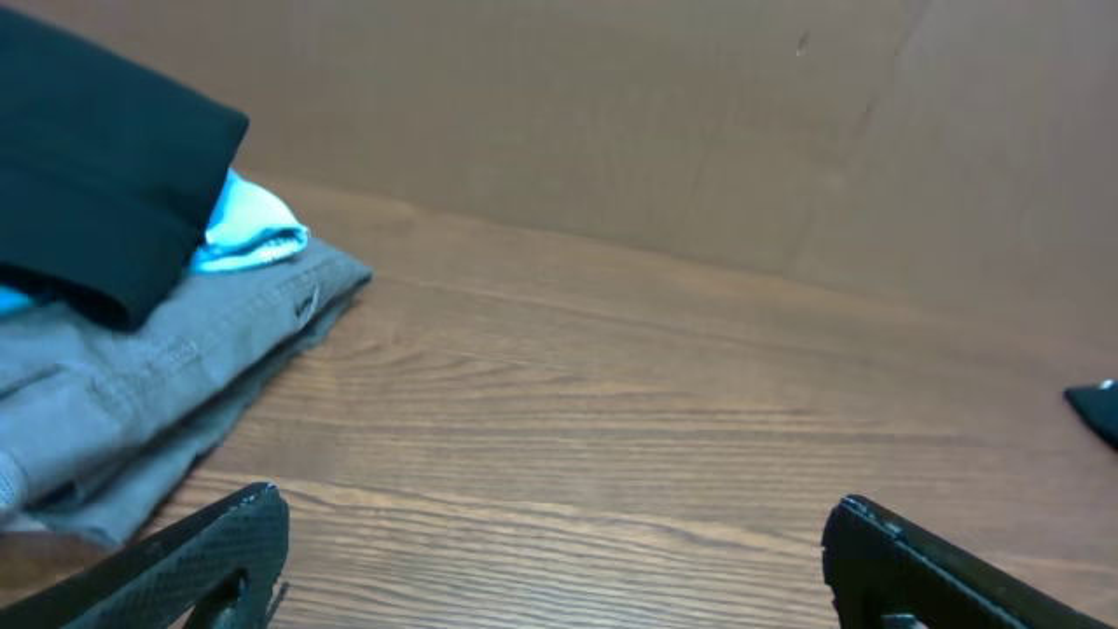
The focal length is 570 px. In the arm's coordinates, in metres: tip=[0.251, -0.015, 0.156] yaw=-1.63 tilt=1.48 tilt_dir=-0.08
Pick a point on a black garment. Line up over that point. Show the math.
Black garment: at (117, 140)
Where the gripper would land: below the image
Error right in the image ≈ -0.219 m
Error up in the image ≈ 0.224 m
Image right, in the arm's axes = (cos(yaw), sin(yaw)) = (cos(-1.63), sin(-1.63)) = (-0.059, -0.998)
Image up, in the arm's axes = (-sin(yaw), cos(yaw)) = (0.998, -0.059)
Move = error right · image right + error up · image up = -0.219 · (-0.059, -0.998) + 0.224 · (0.998, -0.059) = (0.236, 0.205) m
Goal = tip + move = (0.251, -0.015) + (0.236, 0.205) = (0.487, 0.190) m
Distance to move = √(0.236² + 0.205²) = 0.313 m
Lined up to begin with (within 0.02 m)? 0.313 ≥ 0.02, so no
